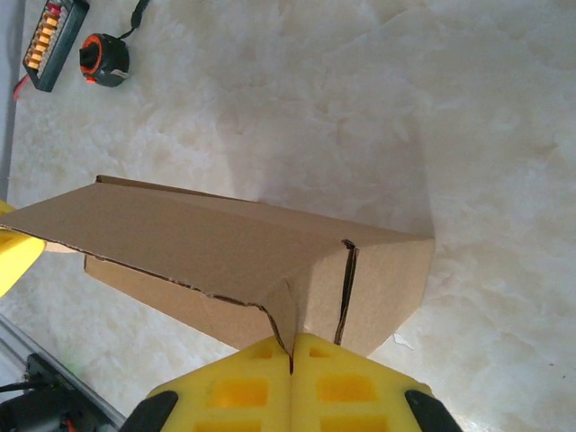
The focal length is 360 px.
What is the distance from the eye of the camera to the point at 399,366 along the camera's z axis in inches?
9.88

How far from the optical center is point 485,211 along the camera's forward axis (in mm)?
224

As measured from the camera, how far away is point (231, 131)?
334 millimetres

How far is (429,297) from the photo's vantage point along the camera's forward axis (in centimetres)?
24.1

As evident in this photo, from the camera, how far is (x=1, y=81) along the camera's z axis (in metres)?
0.600

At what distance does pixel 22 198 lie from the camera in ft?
1.837

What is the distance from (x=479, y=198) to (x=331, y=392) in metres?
0.198

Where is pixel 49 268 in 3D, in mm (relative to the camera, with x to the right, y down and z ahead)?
(-351, 72, 515)

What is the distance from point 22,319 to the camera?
559mm

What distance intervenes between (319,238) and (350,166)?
16.8cm

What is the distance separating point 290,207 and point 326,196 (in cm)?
3.4

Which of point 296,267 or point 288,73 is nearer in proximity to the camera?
point 296,267

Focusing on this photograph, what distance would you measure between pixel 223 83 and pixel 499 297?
0.291 metres

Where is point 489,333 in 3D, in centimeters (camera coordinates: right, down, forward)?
(12.7, 7.2, 22.2)

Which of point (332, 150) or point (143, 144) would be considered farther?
point (143, 144)

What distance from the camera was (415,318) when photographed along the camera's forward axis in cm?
24.6

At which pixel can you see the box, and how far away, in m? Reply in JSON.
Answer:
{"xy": [225, 252], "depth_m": 0.105}

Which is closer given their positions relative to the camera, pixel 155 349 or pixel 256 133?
pixel 256 133
